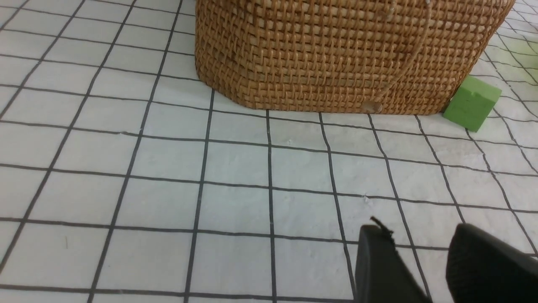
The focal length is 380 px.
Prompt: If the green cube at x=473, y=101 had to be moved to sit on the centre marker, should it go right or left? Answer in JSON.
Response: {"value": "left"}

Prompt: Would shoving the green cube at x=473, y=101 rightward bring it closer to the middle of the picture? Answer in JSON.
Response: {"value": "no"}

